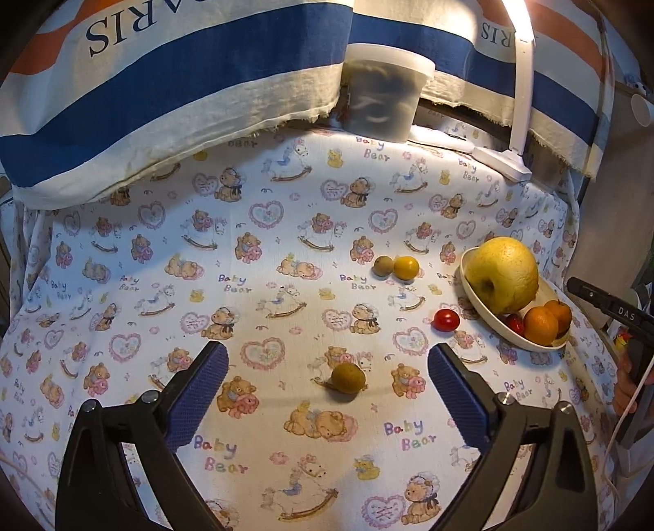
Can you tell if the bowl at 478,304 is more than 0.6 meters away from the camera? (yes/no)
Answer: no
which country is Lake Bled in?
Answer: Lake Bled is in Slovenia.
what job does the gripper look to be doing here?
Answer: It looks to be picking up loose fruit from the cloth and putting it in the white dish.
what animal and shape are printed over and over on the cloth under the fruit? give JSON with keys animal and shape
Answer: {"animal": "teddy bear", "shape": "heart"}
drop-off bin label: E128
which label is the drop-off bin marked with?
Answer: The drop-off bin is labelled E128.
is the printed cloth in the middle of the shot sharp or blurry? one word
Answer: Sharp
